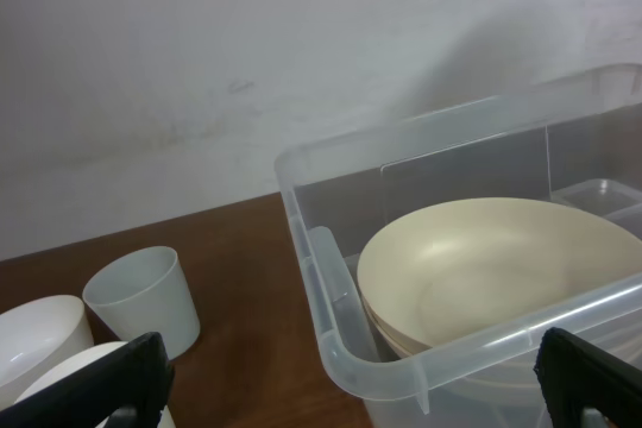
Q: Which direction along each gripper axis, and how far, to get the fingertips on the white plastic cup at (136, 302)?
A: 17.0 cm left / 11.8 cm down / 16.4 cm forward
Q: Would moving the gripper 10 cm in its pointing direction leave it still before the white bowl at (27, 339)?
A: Yes
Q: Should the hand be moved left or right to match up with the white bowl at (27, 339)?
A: Left
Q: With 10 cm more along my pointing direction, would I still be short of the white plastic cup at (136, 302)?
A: Yes
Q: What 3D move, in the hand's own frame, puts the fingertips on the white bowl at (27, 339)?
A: 31.8 cm left / 19.7 cm down / 20.6 cm forward
